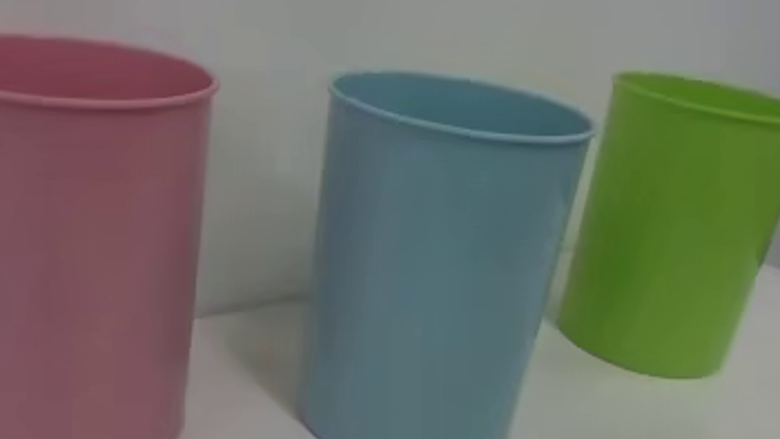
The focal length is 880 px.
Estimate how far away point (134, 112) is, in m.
0.423
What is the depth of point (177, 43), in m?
0.604
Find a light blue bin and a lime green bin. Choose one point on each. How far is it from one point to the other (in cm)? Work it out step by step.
Light blue bin: pixel (440, 239), depth ≈ 48.9 cm
Lime green bin: pixel (680, 210), depth ≈ 67.4 cm
Offset in the image plane ≈ 20.7 cm
Depth offset = 67.4 − 48.9 = 18.5 cm
Distance = √(offset in the image plane² + depth offset²) = √(20.7² + 18.5²) = 27.8 cm
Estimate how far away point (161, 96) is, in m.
0.544
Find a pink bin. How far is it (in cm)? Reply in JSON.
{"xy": [61, 226], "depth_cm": 43.7}
